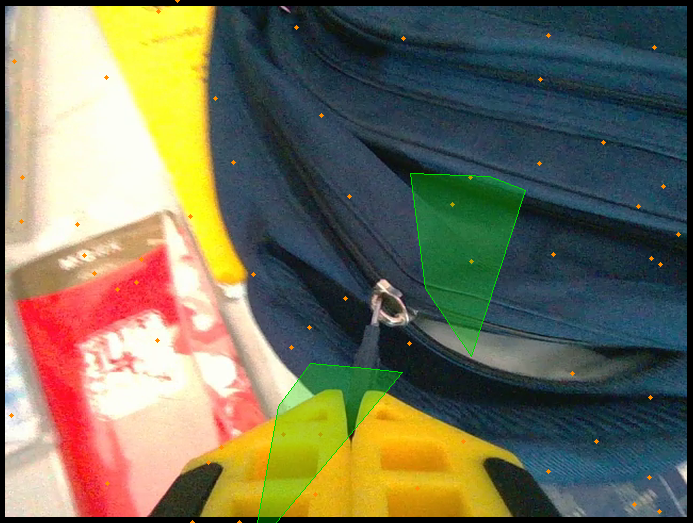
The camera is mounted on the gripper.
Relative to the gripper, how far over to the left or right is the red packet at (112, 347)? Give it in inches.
left 4.0 inches
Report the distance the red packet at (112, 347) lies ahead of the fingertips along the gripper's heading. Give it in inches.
2.8 inches
